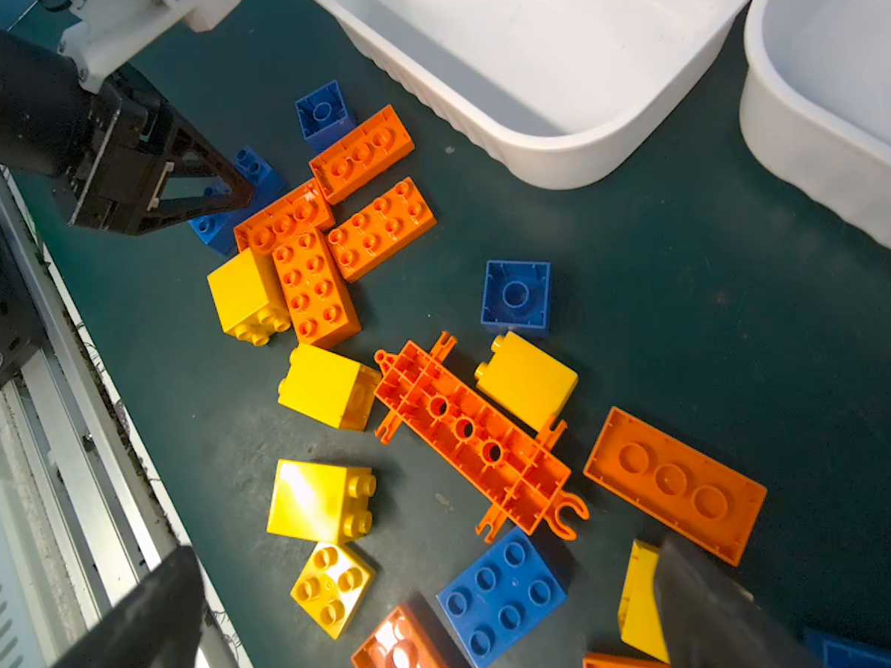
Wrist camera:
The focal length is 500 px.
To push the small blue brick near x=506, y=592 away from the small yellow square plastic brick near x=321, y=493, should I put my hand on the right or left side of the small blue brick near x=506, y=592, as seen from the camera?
left
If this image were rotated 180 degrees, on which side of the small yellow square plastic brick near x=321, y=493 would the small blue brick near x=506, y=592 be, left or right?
left
